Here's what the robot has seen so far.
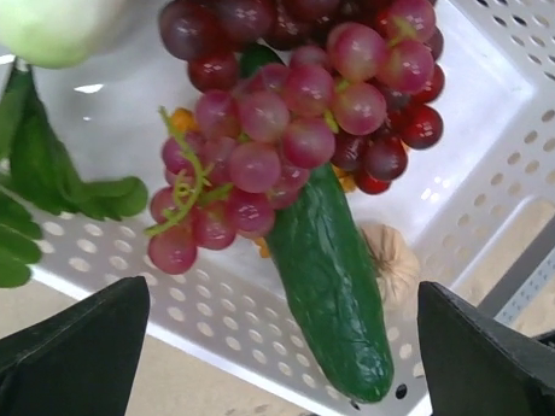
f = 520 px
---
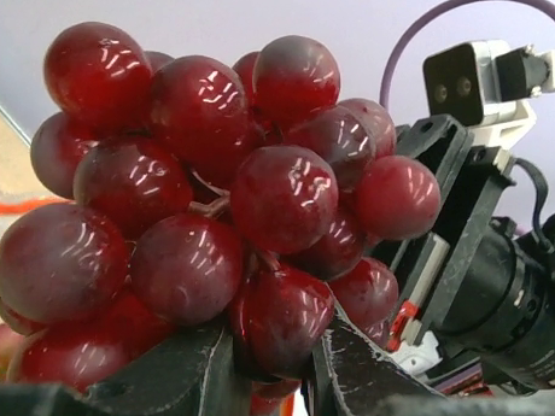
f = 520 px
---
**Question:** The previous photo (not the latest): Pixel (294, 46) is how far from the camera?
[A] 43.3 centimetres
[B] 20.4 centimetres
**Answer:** [B] 20.4 centimetres

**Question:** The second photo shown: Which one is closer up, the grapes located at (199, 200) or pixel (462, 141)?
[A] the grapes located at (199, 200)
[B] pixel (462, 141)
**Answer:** [A] the grapes located at (199, 200)

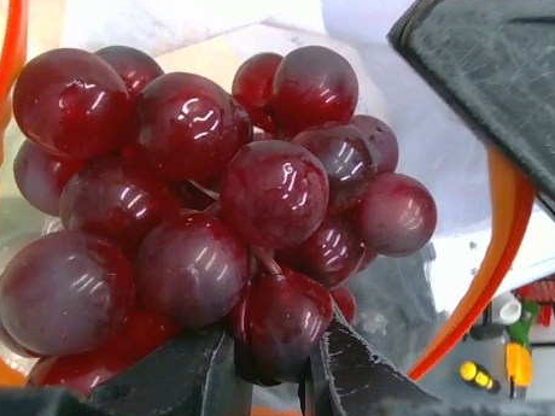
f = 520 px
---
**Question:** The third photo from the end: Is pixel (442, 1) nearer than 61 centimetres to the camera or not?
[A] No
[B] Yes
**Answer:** [B] Yes

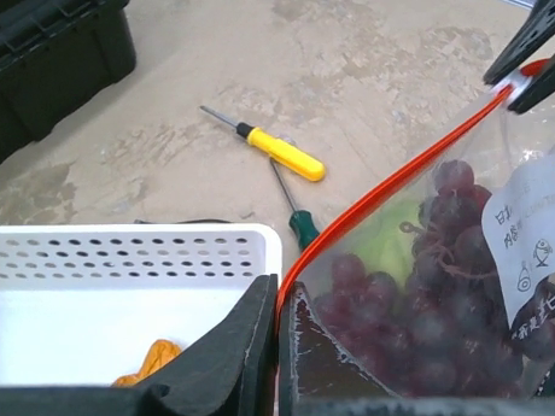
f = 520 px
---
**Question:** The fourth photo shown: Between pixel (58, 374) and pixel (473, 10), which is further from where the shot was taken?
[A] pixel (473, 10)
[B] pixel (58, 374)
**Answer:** [A] pixel (473, 10)

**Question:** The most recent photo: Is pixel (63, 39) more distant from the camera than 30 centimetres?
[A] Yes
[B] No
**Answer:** [A] Yes

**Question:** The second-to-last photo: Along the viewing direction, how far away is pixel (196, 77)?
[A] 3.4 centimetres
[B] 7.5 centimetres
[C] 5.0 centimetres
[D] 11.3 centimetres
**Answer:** [D] 11.3 centimetres

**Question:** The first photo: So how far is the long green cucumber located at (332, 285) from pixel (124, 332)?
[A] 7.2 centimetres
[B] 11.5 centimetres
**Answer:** [B] 11.5 centimetres

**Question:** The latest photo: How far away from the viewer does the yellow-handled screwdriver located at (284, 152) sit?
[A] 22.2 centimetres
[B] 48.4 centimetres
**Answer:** [B] 48.4 centimetres

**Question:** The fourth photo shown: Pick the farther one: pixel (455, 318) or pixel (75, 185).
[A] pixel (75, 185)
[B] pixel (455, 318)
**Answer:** [A] pixel (75, 185)

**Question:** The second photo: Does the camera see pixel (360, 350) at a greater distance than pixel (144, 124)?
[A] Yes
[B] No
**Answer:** [B] No

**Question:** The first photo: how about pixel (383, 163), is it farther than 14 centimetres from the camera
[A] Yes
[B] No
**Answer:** [A] Yes

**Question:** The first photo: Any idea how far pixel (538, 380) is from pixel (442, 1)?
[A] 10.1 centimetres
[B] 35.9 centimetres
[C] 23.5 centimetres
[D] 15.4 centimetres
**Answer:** [C] 23.5 centimetres

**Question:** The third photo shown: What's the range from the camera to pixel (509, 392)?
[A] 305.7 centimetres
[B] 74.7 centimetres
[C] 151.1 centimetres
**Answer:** [B] 74.7 centimetres

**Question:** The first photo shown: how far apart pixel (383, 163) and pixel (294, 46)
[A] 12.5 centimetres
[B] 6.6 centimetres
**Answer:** [B] 6.6 centimetres

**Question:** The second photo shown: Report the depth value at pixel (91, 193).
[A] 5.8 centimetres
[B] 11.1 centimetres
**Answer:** [B] 11.1 centimetres

